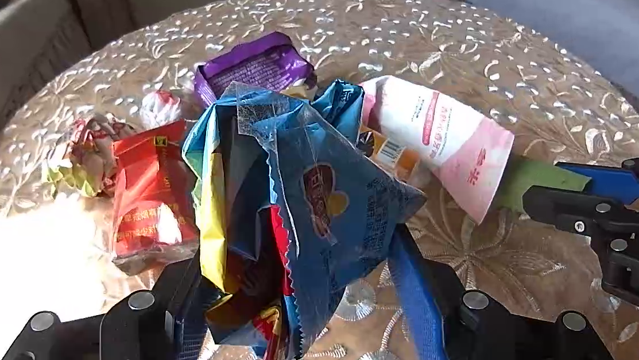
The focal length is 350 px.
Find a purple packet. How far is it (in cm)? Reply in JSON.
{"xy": [247, 71], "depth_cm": 25.1}
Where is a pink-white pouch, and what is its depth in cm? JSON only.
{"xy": [441, 137], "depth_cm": 19.1}
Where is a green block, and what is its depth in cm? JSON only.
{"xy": [534, 179], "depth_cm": 15.7}
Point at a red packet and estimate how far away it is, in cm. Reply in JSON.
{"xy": [148, 188], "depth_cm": 16.8}
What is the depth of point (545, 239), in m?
0.172
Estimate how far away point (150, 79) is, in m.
0.382
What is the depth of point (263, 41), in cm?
26.0
